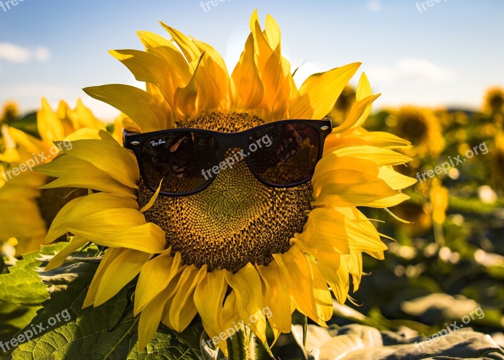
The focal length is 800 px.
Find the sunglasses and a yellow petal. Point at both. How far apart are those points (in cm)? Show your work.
Sunglasses: pixel (210, 149), depth ≈ 56.5 cm
Yellow petal: pixel (108, 222), depth ≈ 54.0 cm
Gap in the image plane ≈ 8.5 cm
Depth gap = 56.5 − 54.0 = 2.5 cm
Total distance = √(gap in the image plane² + depth gap²) = √(8.5² + 2.5²) = 8.9 cm
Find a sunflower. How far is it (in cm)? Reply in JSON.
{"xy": [236, 208], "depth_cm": 58.2}
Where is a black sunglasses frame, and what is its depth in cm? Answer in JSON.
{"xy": [223, 146], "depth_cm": 56.2}
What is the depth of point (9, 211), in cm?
69.6
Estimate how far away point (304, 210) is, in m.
0.578
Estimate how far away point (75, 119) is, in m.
0.700
